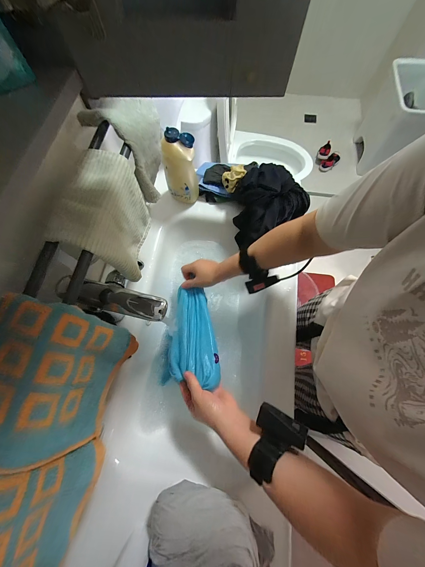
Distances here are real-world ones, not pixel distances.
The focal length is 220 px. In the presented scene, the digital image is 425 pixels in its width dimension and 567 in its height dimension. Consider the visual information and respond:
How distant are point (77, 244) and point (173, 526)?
428mm

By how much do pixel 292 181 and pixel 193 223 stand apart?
0.266m

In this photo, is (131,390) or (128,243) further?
(131,390)

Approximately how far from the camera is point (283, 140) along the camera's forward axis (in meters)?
1.124

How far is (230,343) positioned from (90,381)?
0.361 metres

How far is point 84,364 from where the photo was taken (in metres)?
0.278

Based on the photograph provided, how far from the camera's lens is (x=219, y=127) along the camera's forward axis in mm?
853

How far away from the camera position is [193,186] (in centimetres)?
54.4

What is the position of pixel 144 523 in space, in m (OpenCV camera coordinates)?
(-0.121, 0.415, 0.397)

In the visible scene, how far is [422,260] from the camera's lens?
0.714 feet

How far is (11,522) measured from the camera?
20.8 centimetres

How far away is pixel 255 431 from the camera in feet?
1.172

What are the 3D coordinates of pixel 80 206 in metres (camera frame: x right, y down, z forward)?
(-0.185, -0.109, 0.298)

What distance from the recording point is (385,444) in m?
0.240

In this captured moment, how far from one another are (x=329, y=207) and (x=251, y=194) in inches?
9.08

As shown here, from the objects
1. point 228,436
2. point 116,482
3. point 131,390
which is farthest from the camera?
point 131,390

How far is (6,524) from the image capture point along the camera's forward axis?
20.5 cm

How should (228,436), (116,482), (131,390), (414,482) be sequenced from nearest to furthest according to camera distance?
(414,482) → (228,436) → (116,482) → (131,390)

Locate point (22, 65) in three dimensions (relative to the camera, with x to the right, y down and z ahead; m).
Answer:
(-0.178, -0.205, 0.194)

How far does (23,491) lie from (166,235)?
521mm

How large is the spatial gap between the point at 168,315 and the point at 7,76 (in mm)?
514

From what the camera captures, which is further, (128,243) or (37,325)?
(128,243)
